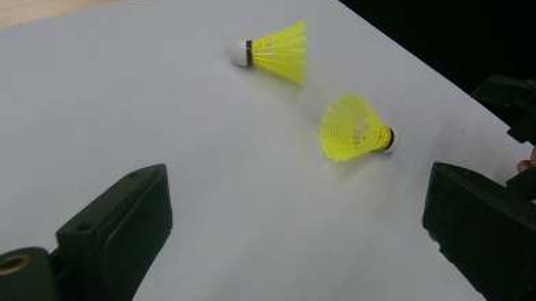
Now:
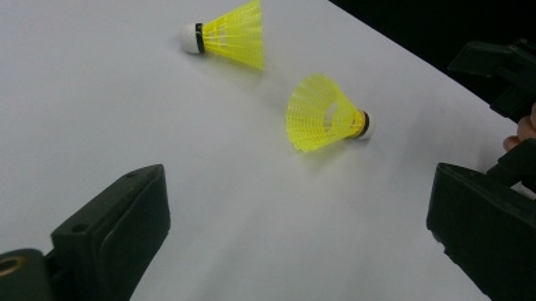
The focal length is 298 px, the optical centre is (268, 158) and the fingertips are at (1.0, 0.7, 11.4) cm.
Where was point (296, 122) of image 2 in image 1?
[328, 133]
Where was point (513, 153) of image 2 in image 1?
[521, 176]
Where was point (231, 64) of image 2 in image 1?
[274, 78]
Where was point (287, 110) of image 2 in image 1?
[322, 122]
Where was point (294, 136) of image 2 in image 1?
[326, 146]
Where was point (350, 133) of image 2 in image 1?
[376, 147]
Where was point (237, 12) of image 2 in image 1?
[284, 34]
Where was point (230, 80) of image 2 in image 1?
[272, 91]
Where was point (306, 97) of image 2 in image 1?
[340, 113]
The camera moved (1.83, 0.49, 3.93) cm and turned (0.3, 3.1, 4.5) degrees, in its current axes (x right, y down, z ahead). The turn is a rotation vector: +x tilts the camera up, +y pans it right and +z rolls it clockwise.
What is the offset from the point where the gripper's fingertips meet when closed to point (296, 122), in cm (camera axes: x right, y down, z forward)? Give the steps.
Match in image 1: (328, 133)
Lens distortion: small, but the point shifts too little to triangulate reliably
Depth ≈ 27.0 cm
Right of the camera = (x - centre x) × depth / focal length = (296 - 268) × 27.0 / 298 = 2.5 cm
Down from the camera = (y - centre y) × depth / focal length = (122 - 158) × 27.0 / 298 = -3.3 cm
From the fingertips = (right, down, depth) - fingertips = (2.5, -3.3, 27.0) - (1.0, 0.7, 11.4) = (1.5, -4.0, 15.6) cm
Would the fingertips close on that exact spot? no
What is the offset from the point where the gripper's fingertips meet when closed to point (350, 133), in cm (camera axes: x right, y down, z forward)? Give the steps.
Match in image 1: (376, 147)
Lens distortion: small
Corrected for the turn = (376, 147) rotated by (-0.3, -3.1, -4.5) degrees = (357, 141)
Disparity in y = 141 - 133 = 8 px, too small to triangulate
Depth ≈ 26.5 cm
Right of the camera = (x - centre x) × depth / focal length = (350 - 268) × 26.5 / 298 = 7.3 cm
Down from the camera = (y - centre y) × depth / focal length = (133 - 158) × 26.5 / 298 = -2.2 cm
From the fingertips = (right, down, depth) - fingertips = (7.3, -2.2, 26.5) - (1.0, 0.7, 11.4) = (6.3, -2.9, 15.1) cm
Would the fingertips close on that exact spot? no
